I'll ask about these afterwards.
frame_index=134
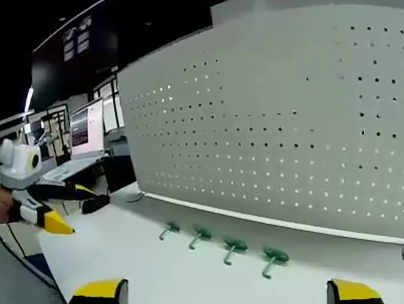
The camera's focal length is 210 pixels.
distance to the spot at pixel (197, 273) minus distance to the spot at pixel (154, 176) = -11 inches.
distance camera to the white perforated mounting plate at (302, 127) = 12 inches.
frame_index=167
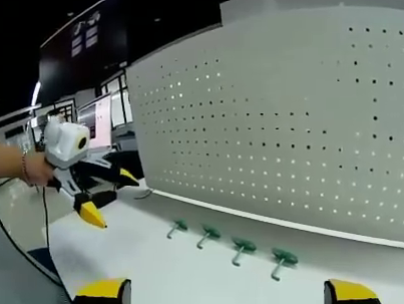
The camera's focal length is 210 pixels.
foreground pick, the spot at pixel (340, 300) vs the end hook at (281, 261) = The spot at pixel (340, 300).
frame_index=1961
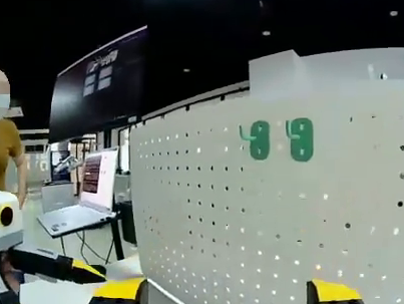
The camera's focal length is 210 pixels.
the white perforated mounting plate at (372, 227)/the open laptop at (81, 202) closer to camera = The white perforated mounting plate.
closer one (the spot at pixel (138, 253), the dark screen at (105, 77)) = The spot at pixel (138, 253).
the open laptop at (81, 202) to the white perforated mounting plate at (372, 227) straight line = 41 inches.
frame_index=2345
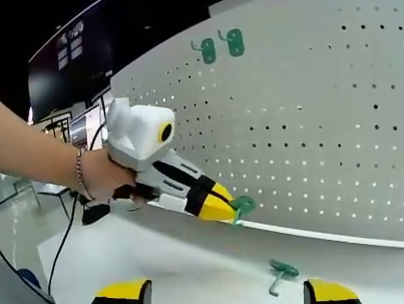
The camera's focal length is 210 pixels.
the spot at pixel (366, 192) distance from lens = 9 inches.
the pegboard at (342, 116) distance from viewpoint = 9 inches.
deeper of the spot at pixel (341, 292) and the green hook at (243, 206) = The green hook at (243, 206).
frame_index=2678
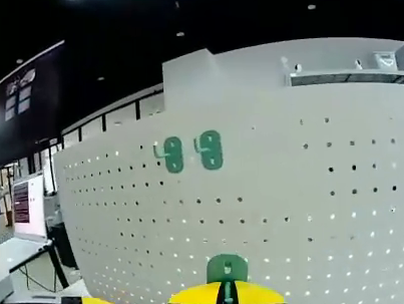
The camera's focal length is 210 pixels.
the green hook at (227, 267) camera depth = 5 inches.
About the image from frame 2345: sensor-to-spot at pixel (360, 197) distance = 9 inches.
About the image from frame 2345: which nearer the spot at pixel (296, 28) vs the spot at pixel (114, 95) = The spot at pixel (296, 28).
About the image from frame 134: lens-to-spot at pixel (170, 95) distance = 18 inches.
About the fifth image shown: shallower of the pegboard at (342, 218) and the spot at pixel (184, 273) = The pegboard at (342, 218).
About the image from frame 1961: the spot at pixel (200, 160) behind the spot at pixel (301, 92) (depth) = 4 inches.
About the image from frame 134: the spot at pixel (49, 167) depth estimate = 145 inches.
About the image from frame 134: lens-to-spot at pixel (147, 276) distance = 11 inches.
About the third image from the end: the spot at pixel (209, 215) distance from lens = 12 inches.
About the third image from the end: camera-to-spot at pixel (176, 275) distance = 14 inches.
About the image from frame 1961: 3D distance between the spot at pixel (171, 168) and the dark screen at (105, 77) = 21 inches.
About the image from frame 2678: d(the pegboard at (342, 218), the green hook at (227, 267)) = 6 inches.
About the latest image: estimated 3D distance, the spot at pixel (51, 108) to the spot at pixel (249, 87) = 99 inches.
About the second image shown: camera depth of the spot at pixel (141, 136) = 23 inches.
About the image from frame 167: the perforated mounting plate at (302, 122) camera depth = 12 inches.
